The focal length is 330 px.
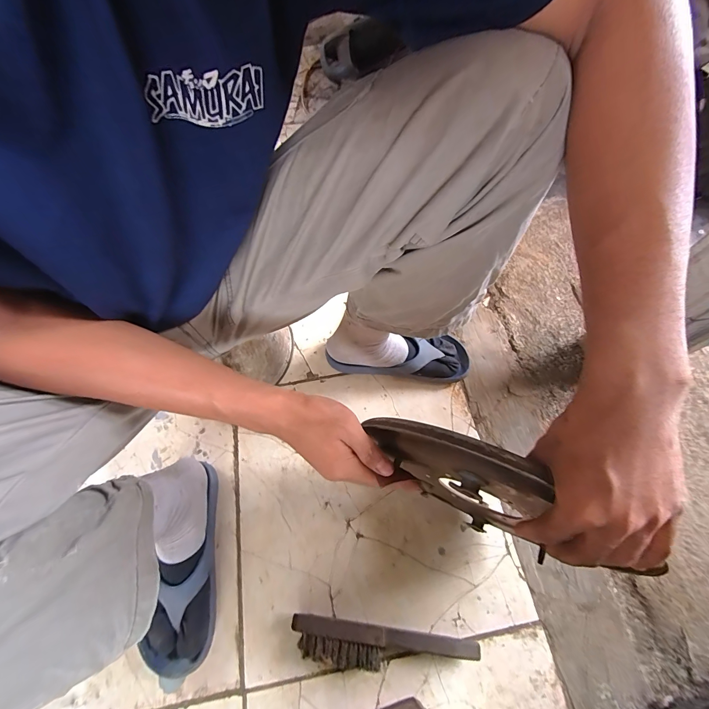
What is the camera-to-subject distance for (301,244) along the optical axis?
308 millimetres

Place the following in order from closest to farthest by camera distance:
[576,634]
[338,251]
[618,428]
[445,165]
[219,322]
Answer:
1. [618,428]
2. [445,165]
3. [338,251]
4. [219,322]
5. [576,634]

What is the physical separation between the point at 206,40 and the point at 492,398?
1.909ft

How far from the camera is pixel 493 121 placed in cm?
19.8

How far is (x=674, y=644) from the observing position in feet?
1.462

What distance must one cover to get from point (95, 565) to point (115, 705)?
28.5 centimetres

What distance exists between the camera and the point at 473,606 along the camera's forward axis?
0.457 m

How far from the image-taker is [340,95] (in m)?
0.248

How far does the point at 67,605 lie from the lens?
27.6 centimetres

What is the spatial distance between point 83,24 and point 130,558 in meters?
0.412

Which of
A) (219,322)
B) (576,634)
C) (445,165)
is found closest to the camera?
(445,165)

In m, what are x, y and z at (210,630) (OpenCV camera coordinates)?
(-0.189, 0.364, 0.442)

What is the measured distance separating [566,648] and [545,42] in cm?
65.2

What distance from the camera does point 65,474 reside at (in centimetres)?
26.1

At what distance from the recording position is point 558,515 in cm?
22.3

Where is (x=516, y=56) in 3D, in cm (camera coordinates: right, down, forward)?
(9.2, -16.8, 18.2)

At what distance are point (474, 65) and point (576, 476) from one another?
26.1cm

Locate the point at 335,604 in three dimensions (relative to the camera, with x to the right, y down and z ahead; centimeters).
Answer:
(-2.5, 34.7, 46.4)

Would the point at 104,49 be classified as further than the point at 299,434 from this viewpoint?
No

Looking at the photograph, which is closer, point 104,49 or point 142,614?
point 104,49

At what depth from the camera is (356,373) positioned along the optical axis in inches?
23.56

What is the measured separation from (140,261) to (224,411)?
0.139m

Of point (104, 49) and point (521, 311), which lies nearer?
point (104, 49)
